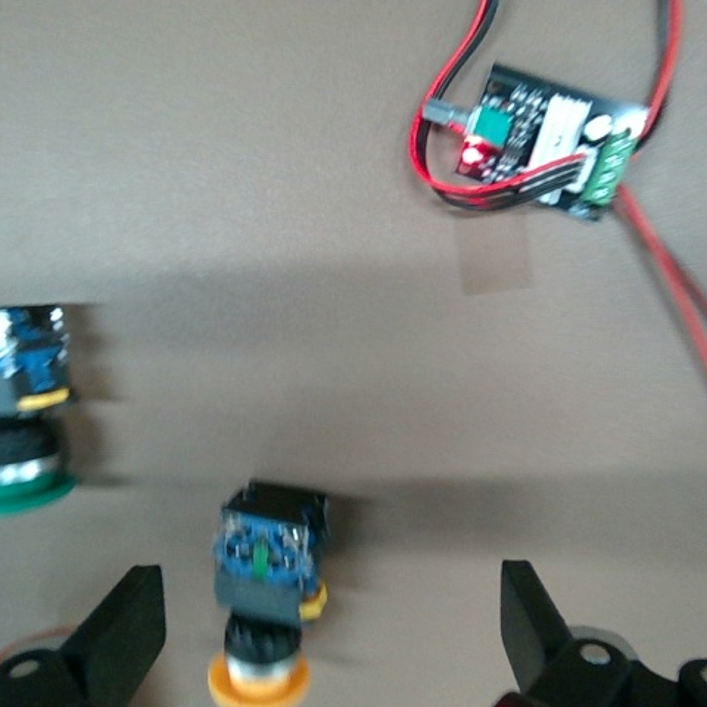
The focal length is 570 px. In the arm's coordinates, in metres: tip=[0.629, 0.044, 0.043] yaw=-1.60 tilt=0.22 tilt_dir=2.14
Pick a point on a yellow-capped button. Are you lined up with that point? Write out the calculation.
Yellow-capped button: pixel (264, 589)
Spot straight below the gripper: (371, 491)
Gap right in the picture ≈ -0.034 m
Gap up in the picture ≈ -0.026 m
Picture right, in the arm's axes = (cos(yaw), sin(yaw)) = (cos(-1.60), sin(-1.60)) = (-0.029, -1.000)
Picture up, in the arm's axes = (-sin(yaw), cos(yaw)) = (1.000, -0.029)
Move = gap right × picture right + gap up × picture up = -0.034 × (-0.029, -1.000) + (-0.026) × (1.000, -0.029) = (-0.025, 0.035) m
New position = tip + move = (0.629, 0.044) + (-0.025, 0.035) = (0.604, 0.079) m
Length of the move = √((-0.025)² + 0.035²) = 0.043 m
Lined up (within 0.02 m)? 0.043 ≥ 0.02, so no
